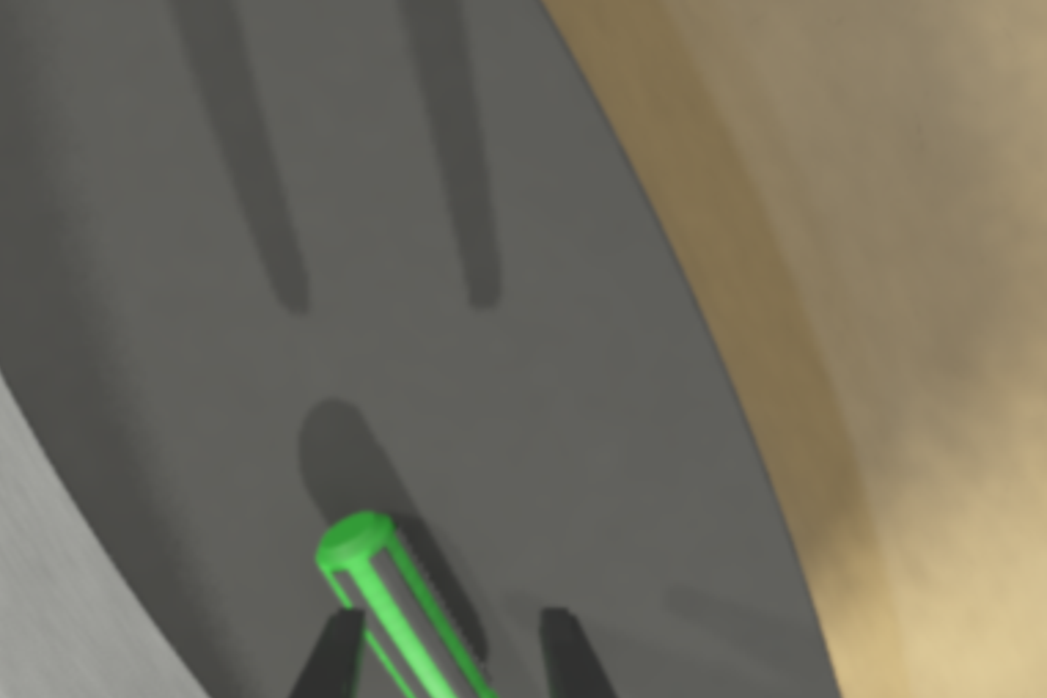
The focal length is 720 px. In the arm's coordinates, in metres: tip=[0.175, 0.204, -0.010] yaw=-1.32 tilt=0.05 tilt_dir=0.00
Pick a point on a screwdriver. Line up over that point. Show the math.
Screwdriver: pixel (416, 638)
Going straight down, the gripper lands at: (450, 532)
Gap right in the picture ≈ -0.009 m
Gap up in the picture ≈ -0.019 m
Picture right, in the arm's axes = (cos(yaw), sin(yaw)) = (cos(-1.32), sin(-1.32)) = (0.248, -0.969)
Picture up, in the arm's axes = (-sin(yaw), cos(yaw)) = (0.969, 0.248)
Move = gap right * picture right + gap up * picture up = -0.009 * (0.248, -0.969) + (-0.019) * (0.969, 0.248) = (-0.021, 0.004) m
New position = tip + move = (0.175, 0.204) + (-0.021, 0.004) = (0.154, 0.208) m
Length of the move = sqrt((-0.021)^2 + 0.004^2) = 0.021 m
Lined up before moving (within 0.02 m)? 0.021 >= 0.02, so no
